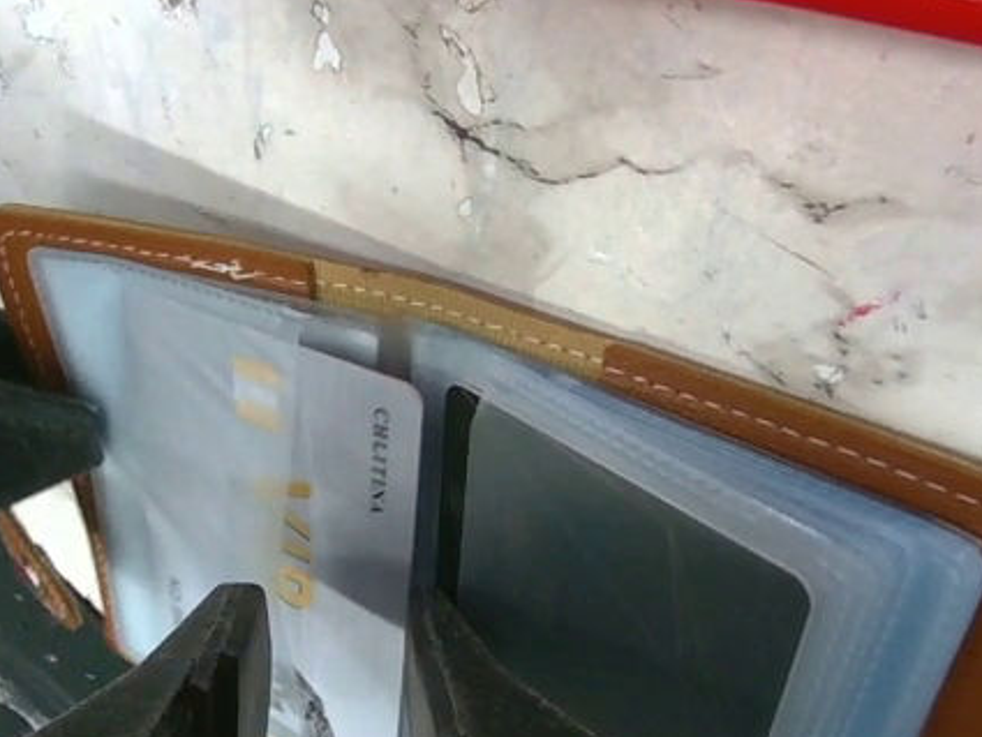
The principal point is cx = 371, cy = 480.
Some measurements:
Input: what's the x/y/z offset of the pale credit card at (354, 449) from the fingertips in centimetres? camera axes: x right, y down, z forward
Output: [0.3, -2.3, -0.6]
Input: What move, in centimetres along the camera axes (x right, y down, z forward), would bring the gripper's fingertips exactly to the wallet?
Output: [5.2, -0.6, -3.8]
